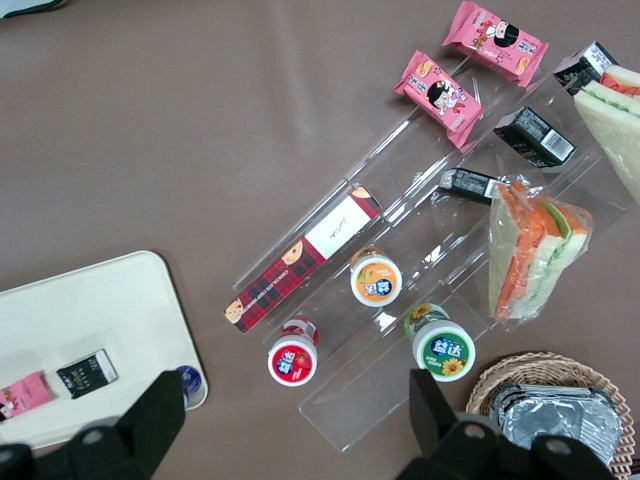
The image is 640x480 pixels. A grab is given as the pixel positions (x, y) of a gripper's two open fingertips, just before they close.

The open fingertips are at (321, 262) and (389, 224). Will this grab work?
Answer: No

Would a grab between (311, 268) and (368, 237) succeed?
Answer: No

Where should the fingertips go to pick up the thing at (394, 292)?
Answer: [[343, 286], [405, 264]]

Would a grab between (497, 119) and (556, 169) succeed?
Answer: Yes

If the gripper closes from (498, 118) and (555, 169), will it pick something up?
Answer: Yes

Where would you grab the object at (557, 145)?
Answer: [[517, 164], [547, 118]]

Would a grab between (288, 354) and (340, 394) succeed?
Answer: No

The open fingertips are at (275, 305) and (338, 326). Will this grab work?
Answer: No

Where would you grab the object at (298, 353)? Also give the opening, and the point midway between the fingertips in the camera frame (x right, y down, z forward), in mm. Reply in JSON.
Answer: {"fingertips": [[264, 342], [326, 361]], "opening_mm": 77, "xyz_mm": [-34, 132, 456]}

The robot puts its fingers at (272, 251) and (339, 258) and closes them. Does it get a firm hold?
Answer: No

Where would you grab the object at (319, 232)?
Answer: [[285, 239], [319, 275]]

